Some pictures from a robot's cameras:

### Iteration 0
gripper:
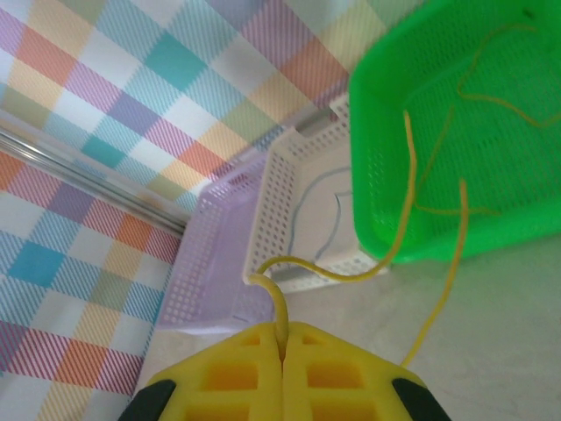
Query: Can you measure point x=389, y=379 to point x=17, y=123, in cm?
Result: 97.8 cm
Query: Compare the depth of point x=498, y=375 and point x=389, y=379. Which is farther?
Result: point x=498, y=375
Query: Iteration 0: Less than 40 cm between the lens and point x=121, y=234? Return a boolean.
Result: false

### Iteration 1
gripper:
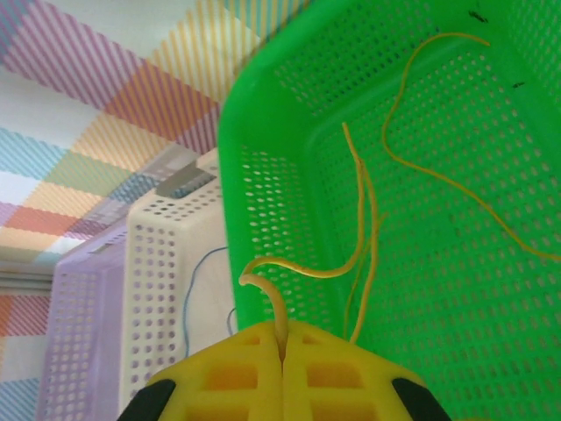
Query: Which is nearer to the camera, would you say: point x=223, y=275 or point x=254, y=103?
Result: point x=254, y=103
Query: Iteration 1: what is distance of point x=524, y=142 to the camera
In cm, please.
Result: 24.1 cm
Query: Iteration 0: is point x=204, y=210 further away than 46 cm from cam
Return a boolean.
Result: true
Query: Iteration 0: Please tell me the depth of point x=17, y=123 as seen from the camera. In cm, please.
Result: 78.5 cm
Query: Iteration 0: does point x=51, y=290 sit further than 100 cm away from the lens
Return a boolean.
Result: false
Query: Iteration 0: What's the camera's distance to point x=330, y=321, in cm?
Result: 46.6 cm
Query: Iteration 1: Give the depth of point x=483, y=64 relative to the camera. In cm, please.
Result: 27.1 cm
